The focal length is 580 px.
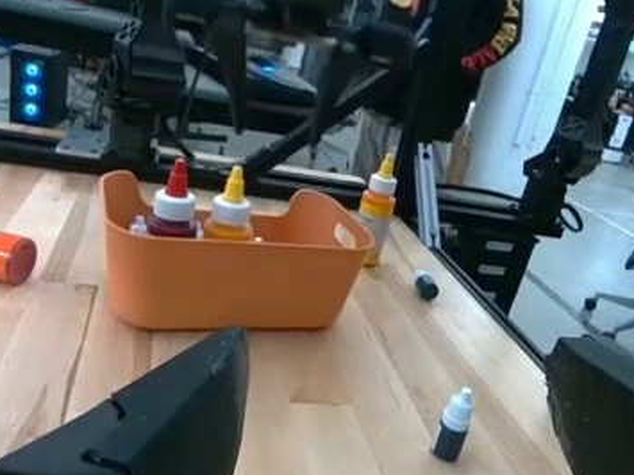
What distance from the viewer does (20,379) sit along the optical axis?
1.209 ft

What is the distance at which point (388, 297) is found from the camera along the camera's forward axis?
55.6cm

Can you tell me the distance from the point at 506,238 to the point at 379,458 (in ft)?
2.509

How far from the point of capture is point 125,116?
73.7cm

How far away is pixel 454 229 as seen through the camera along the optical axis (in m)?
1.026

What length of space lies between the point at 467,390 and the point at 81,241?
1.234 ft

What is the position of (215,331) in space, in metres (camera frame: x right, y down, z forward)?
(-0.079, 0.073, 0.456)

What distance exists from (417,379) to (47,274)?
12.32 inches

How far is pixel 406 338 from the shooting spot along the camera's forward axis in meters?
0.499

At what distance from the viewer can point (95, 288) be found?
1.585ft

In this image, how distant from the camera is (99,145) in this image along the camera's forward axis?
30.45 inches

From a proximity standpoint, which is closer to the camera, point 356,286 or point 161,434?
point 161,434

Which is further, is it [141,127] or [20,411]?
[141,127]

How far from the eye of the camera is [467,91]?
782 mm

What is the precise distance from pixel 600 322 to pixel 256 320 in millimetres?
2093

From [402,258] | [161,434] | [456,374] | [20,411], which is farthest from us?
[402,258]

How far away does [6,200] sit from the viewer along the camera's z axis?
1.933 feet

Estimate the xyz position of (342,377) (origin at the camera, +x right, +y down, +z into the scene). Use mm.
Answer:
(19, 106, 433)

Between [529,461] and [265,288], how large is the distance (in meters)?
0.226

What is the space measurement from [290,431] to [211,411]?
30.3 centimetres

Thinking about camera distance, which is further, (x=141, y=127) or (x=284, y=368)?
(x=141, y=127)

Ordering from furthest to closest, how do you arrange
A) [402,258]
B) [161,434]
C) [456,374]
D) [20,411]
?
[402,258], [456,374], [20,411], [161,434]

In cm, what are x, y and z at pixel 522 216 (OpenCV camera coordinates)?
(37.2, -3.7, 102.6)
